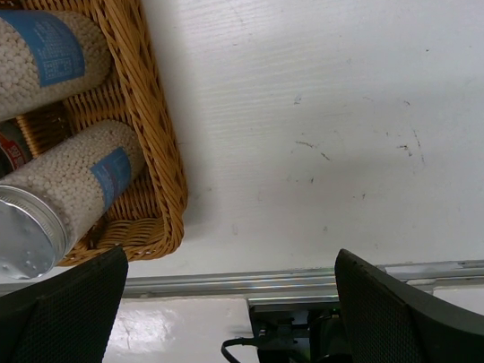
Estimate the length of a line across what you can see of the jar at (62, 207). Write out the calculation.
Real size ≈ 5.7 cm
Edge pixels: (31, 161), (81, 236)
Apparent size = √((81 − 31)² + (236 − 161)²) = 90 px
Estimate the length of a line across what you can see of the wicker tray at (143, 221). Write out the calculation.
Real size ≈ 11.3 cm
Edge pixels: (24, 135), (164, 99)
Apparent size = √((164 − 24)² + (135 − 99)²) = 145 px
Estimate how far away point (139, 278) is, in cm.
42.2
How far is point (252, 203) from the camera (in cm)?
34.9
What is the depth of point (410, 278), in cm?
37.8
